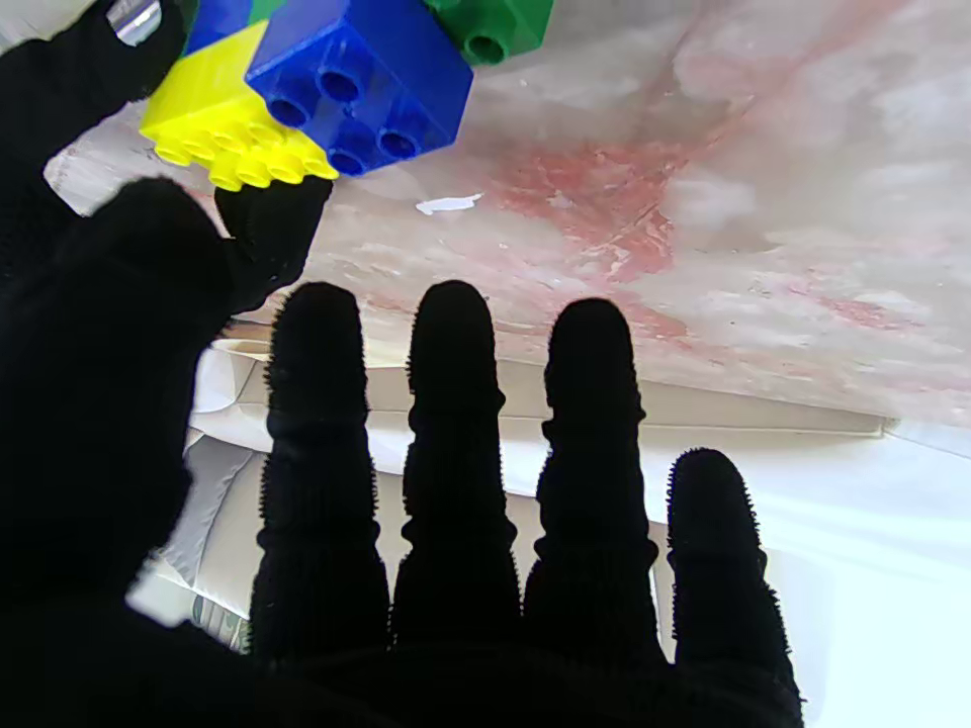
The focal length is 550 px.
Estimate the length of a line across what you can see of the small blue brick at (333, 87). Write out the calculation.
Actual size ~ 4.4 cm
Opposite edges: (252, 87), (469, 87)
Apparent size = 469 - 252 = 217 px
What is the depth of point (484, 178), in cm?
21.2
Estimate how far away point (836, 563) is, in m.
0.406
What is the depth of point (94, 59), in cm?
14.2
